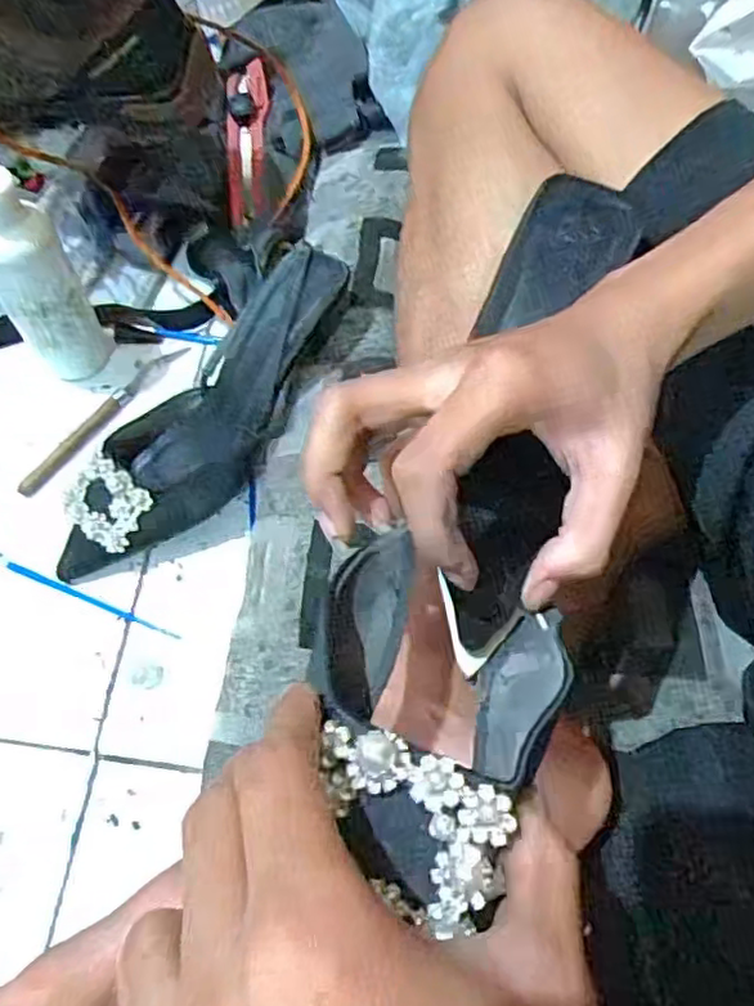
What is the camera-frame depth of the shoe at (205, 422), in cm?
46.3
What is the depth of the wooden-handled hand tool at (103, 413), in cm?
50.0
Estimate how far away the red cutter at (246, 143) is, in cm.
55.9
